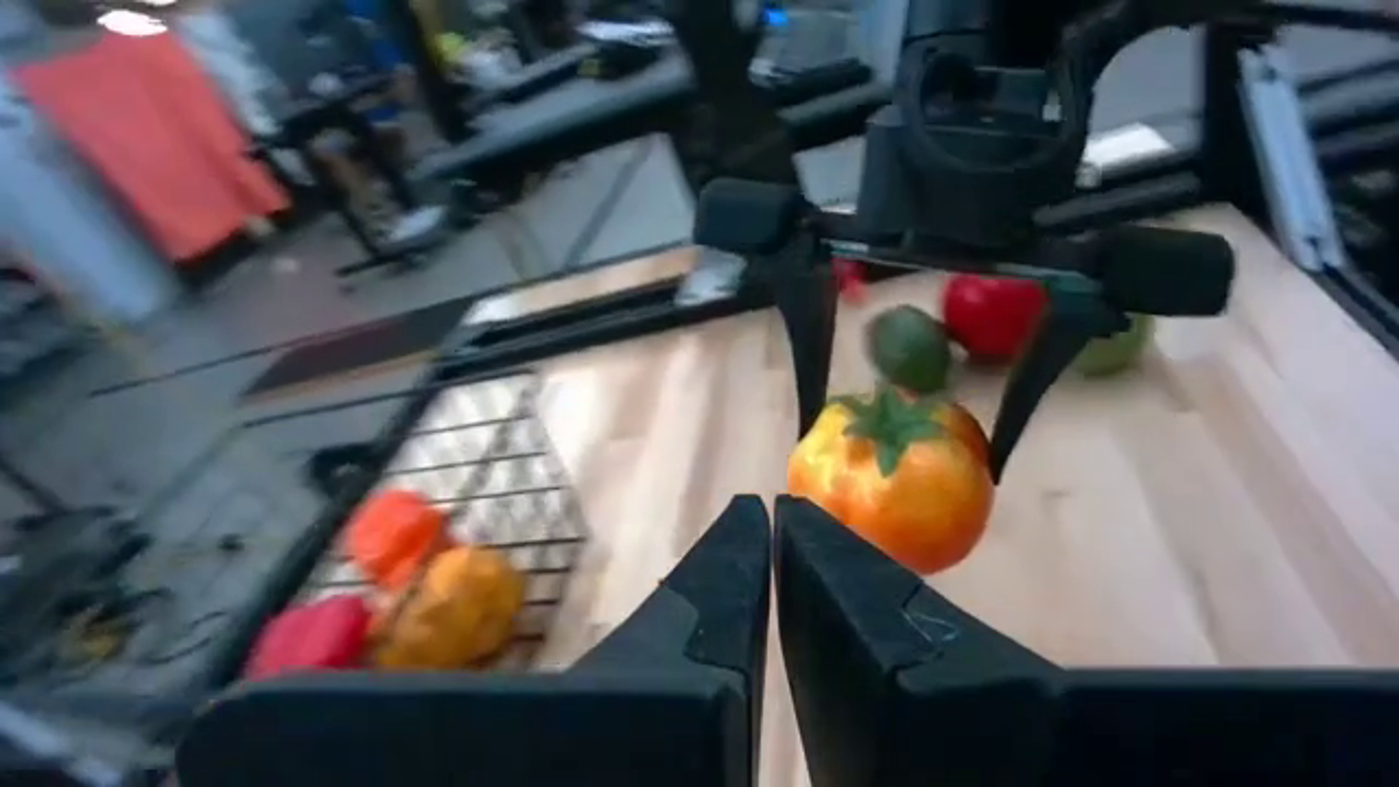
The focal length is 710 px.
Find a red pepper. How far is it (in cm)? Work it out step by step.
Location: (313, 637)
Endpoints: (257, 641), (368, 629)
Apparent span = √((368 − 257)² + (641 − 629)²) = 112 px
True span ≈ 6.6 cm
Distance = focal length × true span / apparent span = 710 × 6.6 / 112 = 41.8 cm
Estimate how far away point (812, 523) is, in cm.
9.4
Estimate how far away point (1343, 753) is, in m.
0.036
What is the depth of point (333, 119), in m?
3.676
